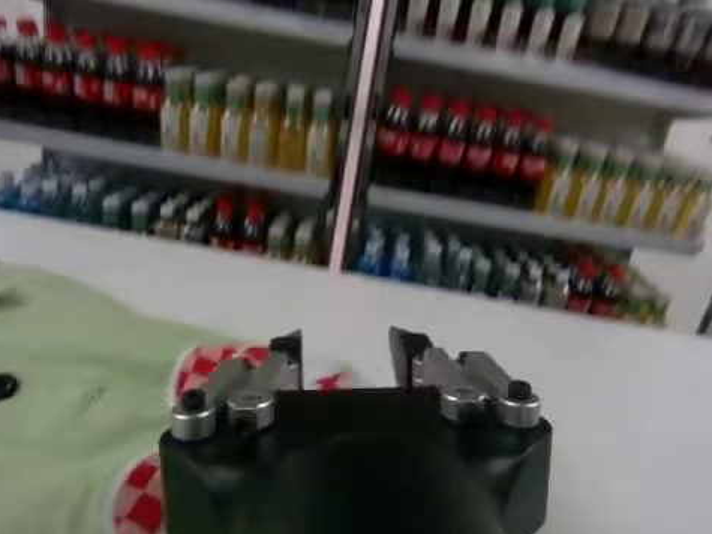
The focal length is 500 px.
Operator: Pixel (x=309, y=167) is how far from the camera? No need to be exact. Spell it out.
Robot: four feet
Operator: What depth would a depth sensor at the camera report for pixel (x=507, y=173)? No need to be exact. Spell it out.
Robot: four feet
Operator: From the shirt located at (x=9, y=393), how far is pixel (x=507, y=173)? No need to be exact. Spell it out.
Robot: four feet
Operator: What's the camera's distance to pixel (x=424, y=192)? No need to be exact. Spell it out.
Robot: four feet
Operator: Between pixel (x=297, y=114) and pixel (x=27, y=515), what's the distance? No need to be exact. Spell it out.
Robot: four feet
